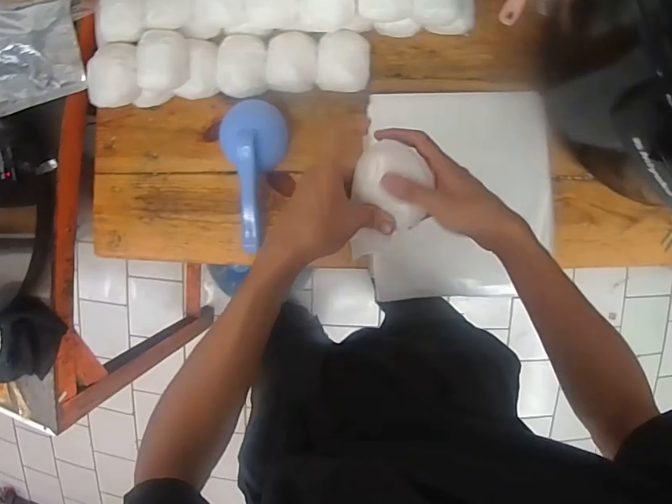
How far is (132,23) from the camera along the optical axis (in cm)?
59.7

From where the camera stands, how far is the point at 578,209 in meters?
0.667

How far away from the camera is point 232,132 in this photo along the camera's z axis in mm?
647

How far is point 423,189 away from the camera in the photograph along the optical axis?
457mm

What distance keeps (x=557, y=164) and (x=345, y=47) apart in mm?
356

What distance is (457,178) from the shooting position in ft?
1.509

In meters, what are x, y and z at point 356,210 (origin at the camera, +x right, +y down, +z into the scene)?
(0.019, -0.039, 0.465)

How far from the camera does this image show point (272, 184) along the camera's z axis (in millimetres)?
663

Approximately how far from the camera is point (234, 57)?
64.0 centimetres

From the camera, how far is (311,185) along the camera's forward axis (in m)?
0.448

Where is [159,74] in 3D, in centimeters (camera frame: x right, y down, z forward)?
(-23.9, -24.0, 60.0)

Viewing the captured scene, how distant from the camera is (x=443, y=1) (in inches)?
22.75

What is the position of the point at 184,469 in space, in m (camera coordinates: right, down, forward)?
(-0.124, 0.190, 0.374)
